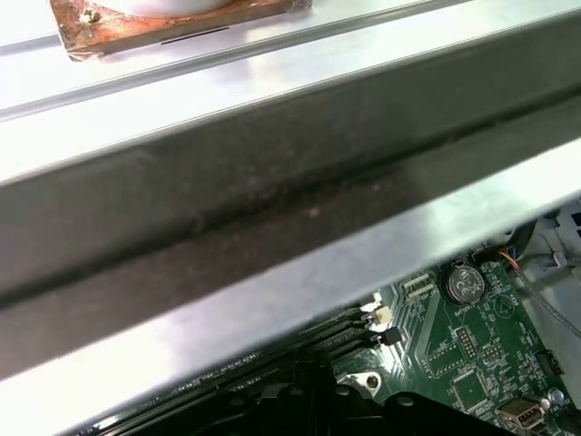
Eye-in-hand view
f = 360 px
- Is the surface at (x=375, y=40) out past 11 centimetres from the camera? Yes or no?
- yes
- Give an estimate of the distance between the surface at (x=375, y=40) and the surface at (x=234, y=370).
- 22.4 centimetres
- Please report the distance between the lens and the surface at (x=490, y=156).
- 3.5 centimetres
- Report the depth value at the surface at (x=400, y=47).
- 24.4 centimetres
- Estimate depth: the surface at (x=234, y=370).
- 16.3 centimetres
- How far is the surface at (x=354, y=321) from where the picture was taken?
- 17.5 centimetres
- Is the separation between the surface at (x=497, y=335) and the camera under 8 centimetres? Yes or no?
- no
- For this image, is the surface at (x=178, y=406) less than 10 centimetres away from the camera? Yes or no?
- no
